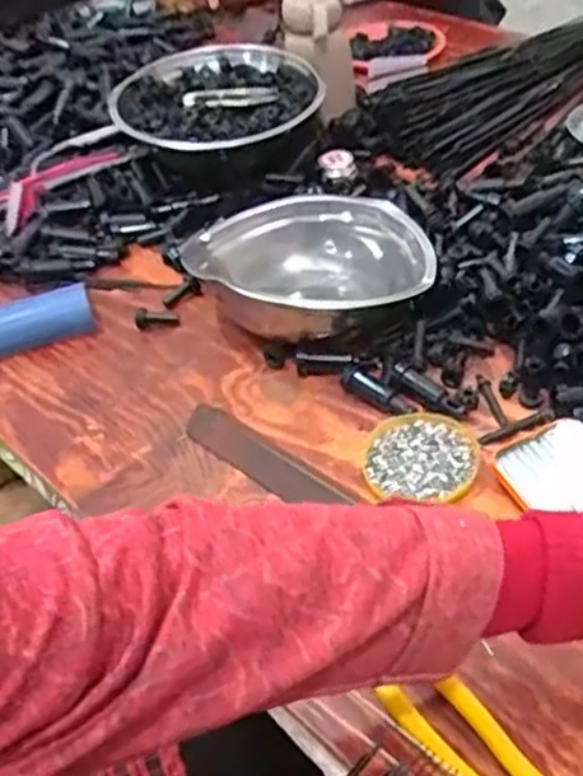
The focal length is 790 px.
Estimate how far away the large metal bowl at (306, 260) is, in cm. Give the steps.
Endpoints: (209, 293), (426, 234)
Physical size ≈ 20.0 cm
Apparent size = √((426 - 209)² + (293 - 234)²) = 225 px
Depth = focal length · physical size / apparent size = 790 · 20.0 / 225 = 70.2 cm
